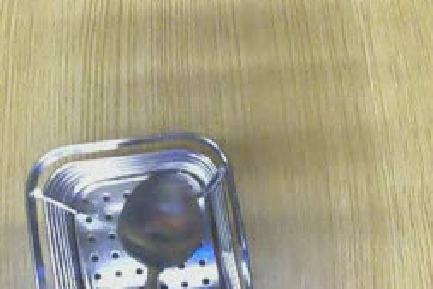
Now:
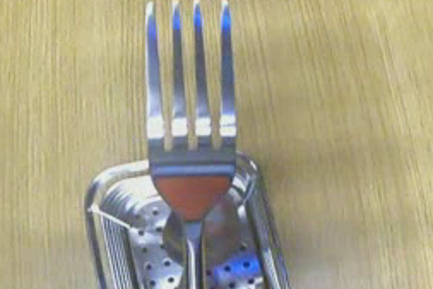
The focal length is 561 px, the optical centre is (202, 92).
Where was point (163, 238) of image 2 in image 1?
[114, 227]
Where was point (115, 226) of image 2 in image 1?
[59, 211]
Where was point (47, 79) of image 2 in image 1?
out of view
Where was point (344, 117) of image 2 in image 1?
[318, 108]
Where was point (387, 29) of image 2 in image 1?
[370, 19]
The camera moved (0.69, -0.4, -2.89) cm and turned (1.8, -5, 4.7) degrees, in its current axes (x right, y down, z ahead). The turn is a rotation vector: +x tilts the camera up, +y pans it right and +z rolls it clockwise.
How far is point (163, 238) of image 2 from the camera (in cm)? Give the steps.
Match in image 1: (114, 227)
Lens distortion: too large to triangulate
Depth ~ 29.2 cm
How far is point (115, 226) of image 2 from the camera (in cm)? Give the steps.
Match in image 1: (59, 211)
Lens distortion: too large to triangulate
Depth ~ 29.3 cm
